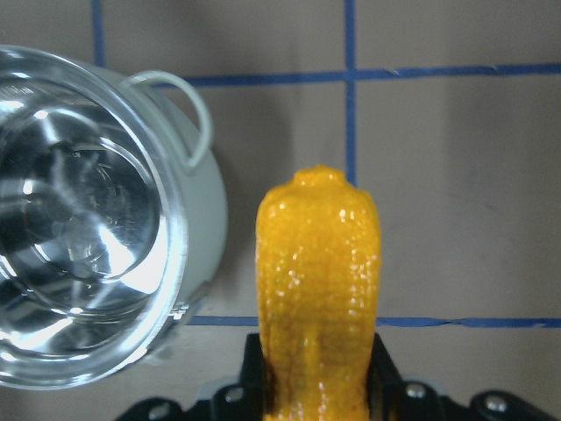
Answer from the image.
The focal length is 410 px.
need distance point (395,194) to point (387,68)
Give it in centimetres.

about 11.6 centimetres

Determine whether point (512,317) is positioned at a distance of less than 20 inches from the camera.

yep

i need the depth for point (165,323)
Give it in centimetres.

about 28.7 centimetres

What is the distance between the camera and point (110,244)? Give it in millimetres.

about 375 millimetres

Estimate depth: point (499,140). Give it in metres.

about 0.373 metres

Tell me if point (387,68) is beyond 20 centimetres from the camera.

yep

